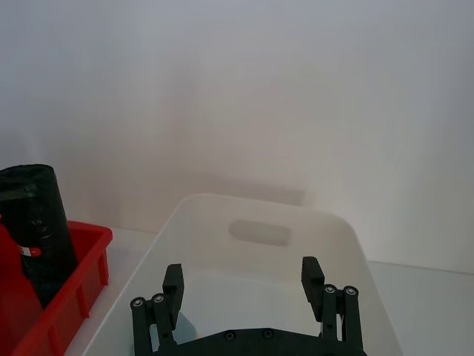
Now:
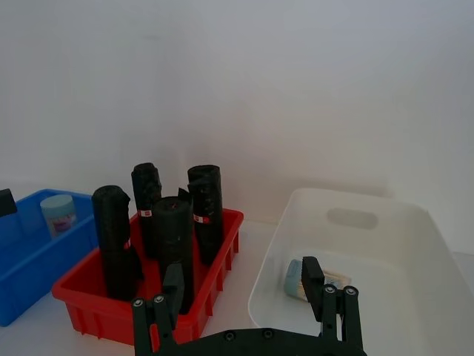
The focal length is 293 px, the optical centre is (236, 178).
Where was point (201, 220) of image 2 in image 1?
[27, 252]
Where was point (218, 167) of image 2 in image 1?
[50, 169]
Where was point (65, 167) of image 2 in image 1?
out of view
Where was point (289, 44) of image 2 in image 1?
out of view
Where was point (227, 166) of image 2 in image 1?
[100, 160]
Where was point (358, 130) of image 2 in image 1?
[270, 115]
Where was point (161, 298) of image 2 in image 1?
on the gripper
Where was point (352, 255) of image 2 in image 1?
[262, 278]
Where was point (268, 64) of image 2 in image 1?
[144, 13]
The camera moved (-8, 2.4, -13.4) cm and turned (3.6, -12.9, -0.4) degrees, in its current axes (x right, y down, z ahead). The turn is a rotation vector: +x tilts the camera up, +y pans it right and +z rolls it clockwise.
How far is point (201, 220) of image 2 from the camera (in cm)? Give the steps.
In image 1: (27, 252)
Lens distortion: small
With the camera's turn undone = (27, 252) rotated by (-3.6, 12.9, 0.4) degrees = (111, 261)
Parallax in x = 111 - 201 = -90 px
Pixels from centre = 111 - 236 = -125 px
Depth = (focal length * move right - pixels from centre * move ahead) / parallax = (293 * (-8) - (-125) * (-13.4)) / (-90) = (-2344 - 1675) / (-90) = -4019 / (-90) = 44.7 cm
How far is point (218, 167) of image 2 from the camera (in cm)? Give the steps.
In image 1: (50, 169)
Lens distortion: small
With the camera's turn undone = (50, 169) rotated by (-3.6, 12.9, 0.4) degrees = (132, 187)
Parallax in x = 132 - 218 = -86 px
Pixels from centre = 132 - 236 = -104 px
Depth = (focal length * move right - pixels from centre * move ahead) / parallax = (293 * (-8) - (-104) * (-13.4)) / (-86) = (-2344 - 1393.6) / (-86) = -3737.6 / (-86) = 43.5 cm
